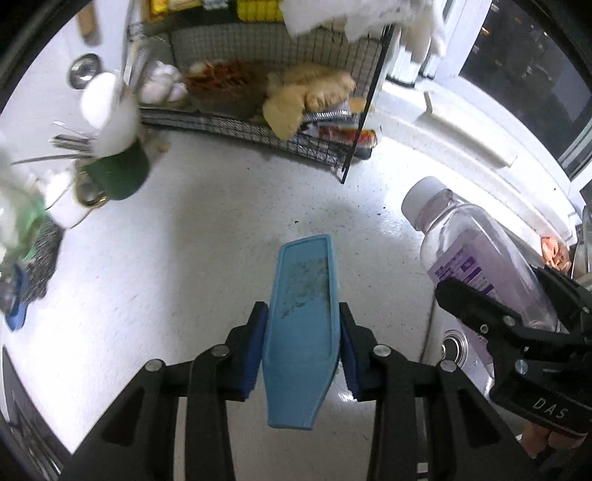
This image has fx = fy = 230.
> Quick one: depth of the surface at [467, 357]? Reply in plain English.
In camera coordinates, the surface at [467, 357] has a depth of 0.198 meters.
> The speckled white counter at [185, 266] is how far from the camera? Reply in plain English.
The distance between the lens and the speckled white counter at [185, 266] is 0.214 meters.
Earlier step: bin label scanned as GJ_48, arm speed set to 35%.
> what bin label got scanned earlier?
The scanned bin label was GJ_48.
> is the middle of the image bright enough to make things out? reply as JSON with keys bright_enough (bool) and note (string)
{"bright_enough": true, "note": "the middle is well lit and things are easy to make out"}
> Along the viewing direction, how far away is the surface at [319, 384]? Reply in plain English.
As far as I can tell, the surface at [319, 384] is 0.082 meters from the camera.
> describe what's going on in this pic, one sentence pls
A black gripper is around a flat light blue object over a pale countertop, while another black gripper at the right is by a clear bottle with a purple and white label.
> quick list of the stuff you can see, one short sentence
I can see black grippers, a flat blue object, a clear bottle, a wire rack with food, a ladle, a green and white container of utensils and a window.
